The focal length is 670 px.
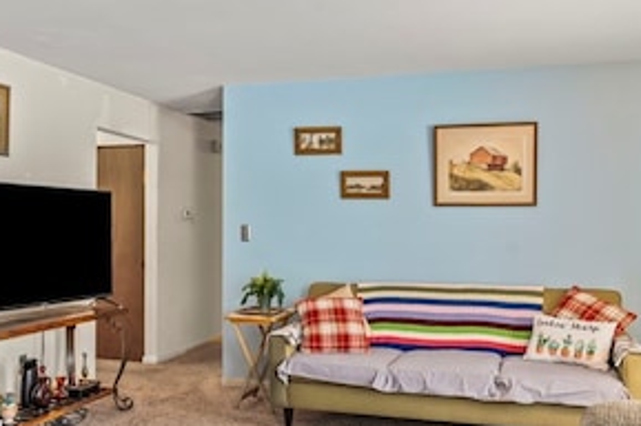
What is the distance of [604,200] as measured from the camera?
4295 mm

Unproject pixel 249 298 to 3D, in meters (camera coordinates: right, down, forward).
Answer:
(-0.52, 0.64, 4.91)

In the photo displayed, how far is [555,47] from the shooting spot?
3950 millimetres

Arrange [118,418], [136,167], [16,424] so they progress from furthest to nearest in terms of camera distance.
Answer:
1. [136,167]
2. [118,418]
3. [16,424]

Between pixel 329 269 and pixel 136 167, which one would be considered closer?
pixel 329 269

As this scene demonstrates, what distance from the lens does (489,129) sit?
4494mm

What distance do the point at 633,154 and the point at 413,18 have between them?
184 cm

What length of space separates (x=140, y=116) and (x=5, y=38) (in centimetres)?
165

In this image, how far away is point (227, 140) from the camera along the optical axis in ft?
16.5

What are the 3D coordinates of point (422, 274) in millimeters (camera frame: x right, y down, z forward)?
(713, 433, 4622)

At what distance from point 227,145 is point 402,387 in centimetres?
231

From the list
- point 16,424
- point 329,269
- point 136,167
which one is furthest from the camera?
point 136,167

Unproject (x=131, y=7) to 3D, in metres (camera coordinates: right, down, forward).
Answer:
(-0.90, -0.97, 3.26)

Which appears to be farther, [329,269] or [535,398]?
[329,269]

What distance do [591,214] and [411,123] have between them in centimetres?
134

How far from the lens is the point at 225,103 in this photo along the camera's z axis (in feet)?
16.5

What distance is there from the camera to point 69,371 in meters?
4.04

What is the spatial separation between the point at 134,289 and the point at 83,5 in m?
3.05

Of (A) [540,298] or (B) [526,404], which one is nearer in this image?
(B) [526,404]

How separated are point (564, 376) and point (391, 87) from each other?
228 cm

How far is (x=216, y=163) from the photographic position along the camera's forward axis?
6677 mm

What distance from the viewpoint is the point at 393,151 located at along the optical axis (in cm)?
470

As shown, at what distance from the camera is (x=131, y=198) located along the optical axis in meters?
5.74
